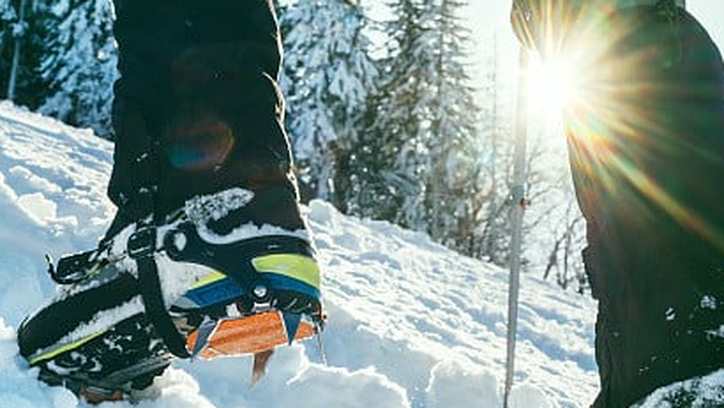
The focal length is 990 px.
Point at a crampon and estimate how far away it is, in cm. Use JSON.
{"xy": [158, 332], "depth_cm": 87.7}
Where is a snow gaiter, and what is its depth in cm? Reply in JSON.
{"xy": [673, 219], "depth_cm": 81.6}
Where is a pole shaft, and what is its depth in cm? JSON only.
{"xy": [518, 223], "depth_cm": 152.7}
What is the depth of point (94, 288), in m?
0.914
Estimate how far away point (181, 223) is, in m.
0.845
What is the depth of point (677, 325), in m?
0.792
